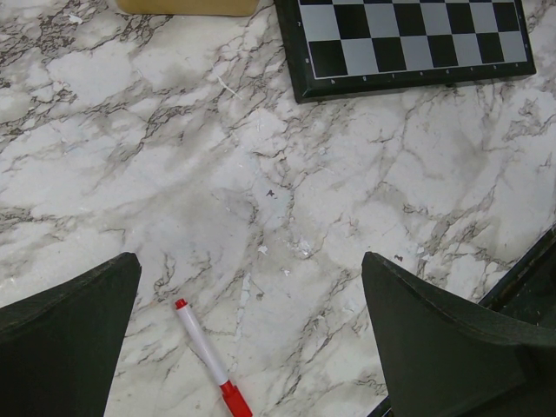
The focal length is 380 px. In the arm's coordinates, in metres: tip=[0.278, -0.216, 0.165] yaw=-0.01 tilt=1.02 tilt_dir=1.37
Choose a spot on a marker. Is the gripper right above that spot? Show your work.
Marker: pixel (234, 400)
Spot straight below the gripper: (197, 260)
Offset right in the picture ≈ 0.029 m
Offset up in the picture ≈ -0.105 m
Picture right, in the arm's axes = (cos(yaw), sin(yaw)) = (cos(-0.01), sin(-0.01)) = (1.000, -0.010)
Picture up, in the arm's axes = (-sin(yaw), cos(yaw)) = (0.010, 1.000)
Move = offset right × picture right + offset up × picture up = 0.029 × (1.000, -0.010) + (-0.105) × (0.010, 1.000) = (0.028, -0.105) m
Target = tip + move = (0.278, -0.216) + (0.028, -0.105) = (0.306, -0.321) m
Distance to move = √(0.028² + (-0.105)²) = 0.109 m
Lined up (within 0.02 m)? 0.109 ≥ 0.02, so no
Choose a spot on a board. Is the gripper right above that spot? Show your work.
Board: pixel (365, 45)
Spot straight below the gripper: (197, 260)
Offset right in the picture ≈ 0.139 m
Offset up in the picture ≈ 0.189 m
Picture right, in the arm's axes = (cos(yaw), sin(yaw)) = (cos(-0.01), sin(-0.01)) = (1.000, -0.010)
Picture up, in the arm's axes = (-sin(yaw), cos(yaw)) = (0.010, 1.000)
Move = offset right × picture right + offset up × picture up = 0.139 × (1.000, -0.010) + 0.189 × (0.010, 1.000) = (0.141, 0.188) m
Target = tip + move = (0.278, -0.216) + (0.141, 0.188) = (0.419, -0.028) m
Distance to move = √(0.141² + 0.188²) = 0.235 m
Lined up (within 0.02 m)? 0.235 ≥ 0.02, so no
